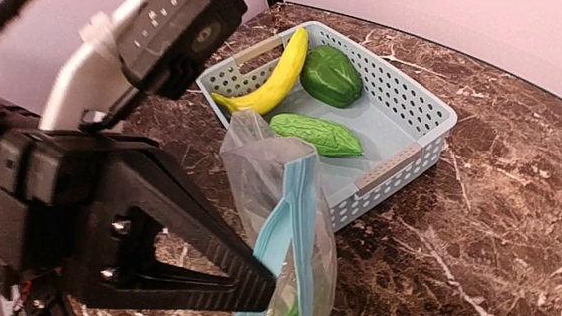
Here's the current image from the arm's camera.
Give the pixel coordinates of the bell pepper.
<332, 74>

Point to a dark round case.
I don't see the dark round case anywhere in the frame.

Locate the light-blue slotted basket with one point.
<424, 111>

